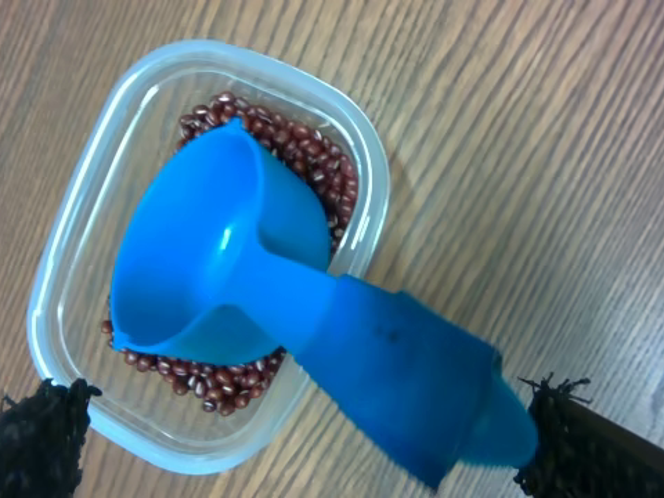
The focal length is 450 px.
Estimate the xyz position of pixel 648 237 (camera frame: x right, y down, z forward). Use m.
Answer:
(0.144, -0.005, 0.211)

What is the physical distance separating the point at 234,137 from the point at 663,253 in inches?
7.75

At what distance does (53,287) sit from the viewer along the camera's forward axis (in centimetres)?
17.7

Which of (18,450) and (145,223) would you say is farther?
(145,223)

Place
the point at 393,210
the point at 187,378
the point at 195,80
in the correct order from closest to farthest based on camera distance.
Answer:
the point at 195,80 → the point at 187,378 → the point at 393,210

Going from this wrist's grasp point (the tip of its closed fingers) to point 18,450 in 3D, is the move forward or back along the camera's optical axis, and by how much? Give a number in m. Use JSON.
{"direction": "back", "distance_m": 0.025}

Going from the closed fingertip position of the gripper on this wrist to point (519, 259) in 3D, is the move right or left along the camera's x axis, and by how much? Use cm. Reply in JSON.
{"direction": "right", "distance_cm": 9.4}

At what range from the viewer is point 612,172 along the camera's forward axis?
8.34 inches

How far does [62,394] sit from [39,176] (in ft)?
0.731

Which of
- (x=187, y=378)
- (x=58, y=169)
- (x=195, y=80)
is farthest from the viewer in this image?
(x=58, y=169)

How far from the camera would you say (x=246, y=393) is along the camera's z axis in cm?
20.0

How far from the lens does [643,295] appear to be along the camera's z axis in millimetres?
212

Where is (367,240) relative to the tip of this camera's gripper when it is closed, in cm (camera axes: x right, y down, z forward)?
(1.7, -3.8, 6.6)

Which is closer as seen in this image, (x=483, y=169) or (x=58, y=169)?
(x=483, y=169)

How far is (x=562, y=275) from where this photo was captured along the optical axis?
21.7 cm

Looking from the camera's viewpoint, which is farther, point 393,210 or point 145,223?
point 393,210

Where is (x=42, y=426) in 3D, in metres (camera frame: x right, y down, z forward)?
(-0.051, 0.031, 0.076)

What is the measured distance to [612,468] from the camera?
72 millimetres

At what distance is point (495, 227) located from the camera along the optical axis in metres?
0.220

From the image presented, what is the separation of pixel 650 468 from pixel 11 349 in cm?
31.2

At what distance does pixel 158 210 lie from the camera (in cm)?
18.3

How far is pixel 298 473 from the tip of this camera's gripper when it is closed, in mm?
168

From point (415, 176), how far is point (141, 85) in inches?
5.13

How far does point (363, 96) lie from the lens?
227mm

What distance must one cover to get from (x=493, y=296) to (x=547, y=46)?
121 mm

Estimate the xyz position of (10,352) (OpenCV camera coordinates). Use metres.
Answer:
(-0.196, 0.063, 0.262)

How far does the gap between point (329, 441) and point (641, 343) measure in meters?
0.156
